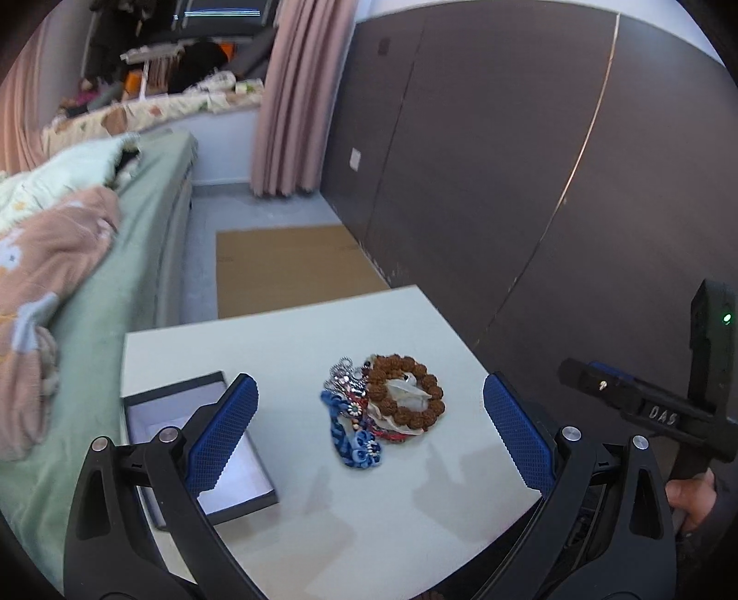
what is distance of pixel (506,142) to the camera 61.3 cm
what is distance of pixel (560,319) to the camera 56.3 cm
what is distance of pixel (572,290) to the camera 53.0 cm
